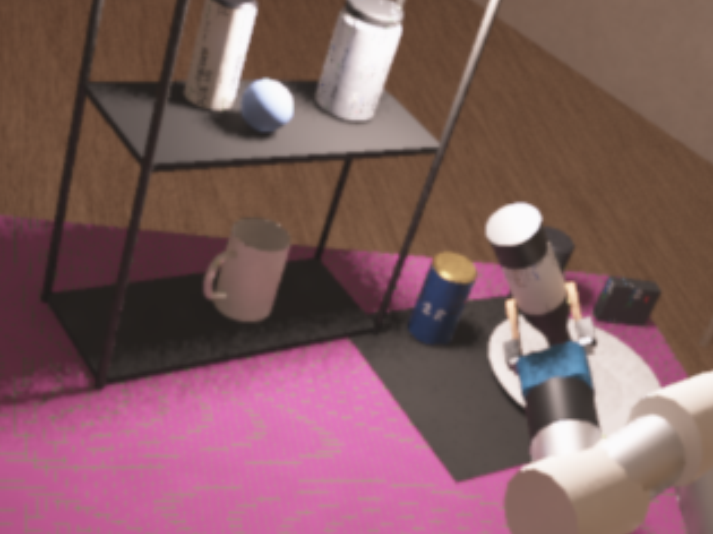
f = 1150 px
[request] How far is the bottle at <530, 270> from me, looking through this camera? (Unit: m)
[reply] Approximately 1.24 m.
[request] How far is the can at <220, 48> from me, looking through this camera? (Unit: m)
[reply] Approximately 1.30 m.
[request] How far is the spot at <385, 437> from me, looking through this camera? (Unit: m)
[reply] Approximately 1.45 m.
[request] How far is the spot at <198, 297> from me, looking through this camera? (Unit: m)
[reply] Approximately 1.56 m.
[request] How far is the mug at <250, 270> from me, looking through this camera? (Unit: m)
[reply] Approximately 1.50 m.
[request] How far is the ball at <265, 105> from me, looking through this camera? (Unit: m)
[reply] Approximately 1.31 m.
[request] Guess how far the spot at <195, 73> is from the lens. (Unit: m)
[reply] Approximately 1.33 m.
